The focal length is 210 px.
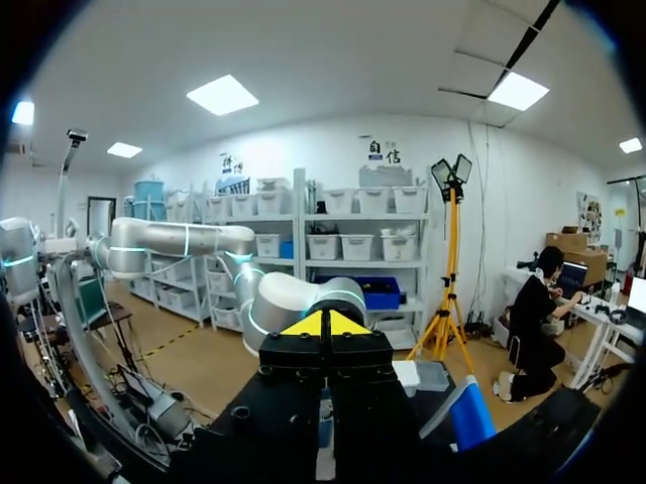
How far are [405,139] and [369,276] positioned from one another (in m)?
1.650

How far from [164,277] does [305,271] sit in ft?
7.400

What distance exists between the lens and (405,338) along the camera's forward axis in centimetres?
186.7

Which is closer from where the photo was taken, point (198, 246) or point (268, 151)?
point (198, 246)

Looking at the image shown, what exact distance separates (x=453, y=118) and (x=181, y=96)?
3188 mm

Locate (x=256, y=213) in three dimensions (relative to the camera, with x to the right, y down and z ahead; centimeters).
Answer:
(-72.9, -23.0, 212.3)

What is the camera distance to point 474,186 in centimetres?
203.8

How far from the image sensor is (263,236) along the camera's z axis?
2.033 m

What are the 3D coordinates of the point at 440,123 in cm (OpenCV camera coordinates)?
(139.5, -137.9, 209.0)

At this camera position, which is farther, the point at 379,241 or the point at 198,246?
the point at 379,241

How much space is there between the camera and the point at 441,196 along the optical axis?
195.5cm

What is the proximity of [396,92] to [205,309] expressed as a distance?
3.424m

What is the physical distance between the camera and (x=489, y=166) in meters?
1.982

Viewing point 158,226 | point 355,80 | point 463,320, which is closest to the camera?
point 158,226

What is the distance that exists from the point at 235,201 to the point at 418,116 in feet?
7.725

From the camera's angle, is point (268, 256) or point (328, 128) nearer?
point (268, 256)

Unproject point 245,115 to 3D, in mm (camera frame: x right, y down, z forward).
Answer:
(-1003, -1479, 2189)

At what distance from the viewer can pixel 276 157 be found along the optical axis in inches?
98.48

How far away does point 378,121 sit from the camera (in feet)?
7.362

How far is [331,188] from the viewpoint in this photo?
2.373m

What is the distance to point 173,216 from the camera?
228.8cm

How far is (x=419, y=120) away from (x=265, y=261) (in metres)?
2.385

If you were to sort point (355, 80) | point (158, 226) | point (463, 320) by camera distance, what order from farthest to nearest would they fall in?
point (463, 320), point (355, 80), point (158, 226)
